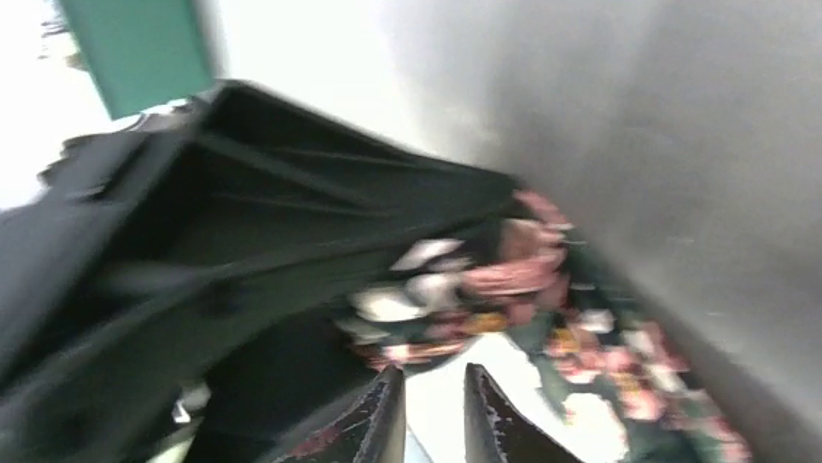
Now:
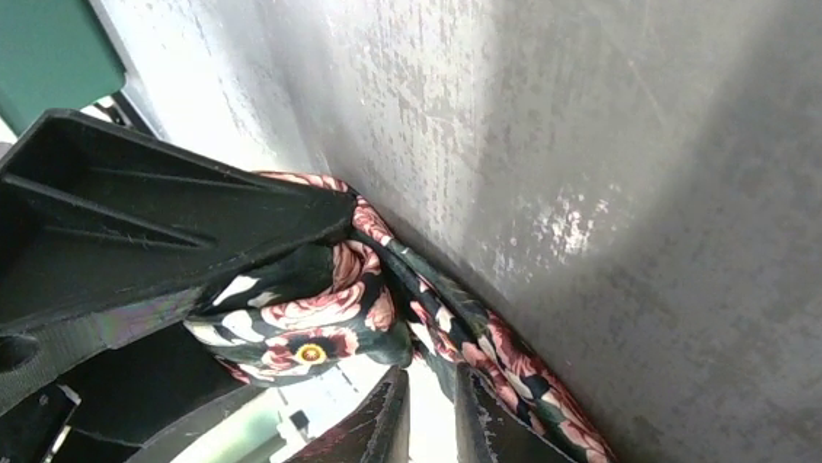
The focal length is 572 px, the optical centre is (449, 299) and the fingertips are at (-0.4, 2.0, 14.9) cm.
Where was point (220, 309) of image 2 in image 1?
[405, 275]
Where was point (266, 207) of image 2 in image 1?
[436, 184]
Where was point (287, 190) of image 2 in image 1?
[454, 169]
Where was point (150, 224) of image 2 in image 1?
[331, 192]
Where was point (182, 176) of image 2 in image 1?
[351, 153]
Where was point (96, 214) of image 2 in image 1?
[278, 180]
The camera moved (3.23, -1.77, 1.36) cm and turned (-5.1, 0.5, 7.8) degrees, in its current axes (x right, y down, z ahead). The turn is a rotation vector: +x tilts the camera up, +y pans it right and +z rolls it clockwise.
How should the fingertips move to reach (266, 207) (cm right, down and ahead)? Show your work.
Match in image 1: (436, 184)
Lens distortion: small
Corrected for the turn = (436, 184) rotated by (5.1, -0.5, -7.8) degrees = (411, 133)
Disparity in x = 411 - 266 = 145 px
Pixels from centre = 411 - 449 = -38 px
Depth = (focal length · move right - pixels from centre · move ahead) / disparity = (572 · 3.23 - (-38) · 1.36) / 145 = (1847.56 - (-51.68)) / 145 = 1899.24 / 145 = 13.1 cm
Right of the camera = (x - centre x) · depth / focal length = (266 - 449) · 13.1 / 572 = -4.2 cm
Down from the camera = (y - centre y) · depth / focal length = (207 - 299) · 13.1 / 572 = -2.1 cm
Offset = (right, down, depth) - fingertips = (-4.2, -2.1, 13.1) - (-0.4, 2.0, 14.9) = (-3.8, -4.1, -1.8) cm
If I closed now, would that point be between the fingertips? no
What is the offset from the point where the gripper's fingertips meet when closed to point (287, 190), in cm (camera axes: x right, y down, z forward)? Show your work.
Match in image 1: (454, 169)
Lens distortion: small
Corrected for the turn = (454, 169) rotated by (5.1, -0.5, -7.8) degrees = (427, 115)
Disparity in x = 427 - 287 = 140 px
Pixels from centre = 427 - 449 = -22 px
Depth = (focal length · move right - pixels from centre · move ahead) / disparity = (572 · 3.23 - (-22) · 1.36) / 140 = (1847.56 - (-29.92)) / 140 = 1877.48 / 140 = 13.4 cm
Right of the camera = (x - centre x) · depth / focal length = (287 - 449) · 13.4 / 572 = -3.8 cm
Down from the camera = (y - centre y) · depth / focal length = (190 - 299) · 13.4 / 572 = -2.6 cm
Offset = (right, down, depth) - fingertips = (-3.8, -2.6, 13.4) - (-0.4, 2.0, 14.9) = (-3.4, -4.6, -1.5) cm
If I closed now, would that point be between the fingertips? no
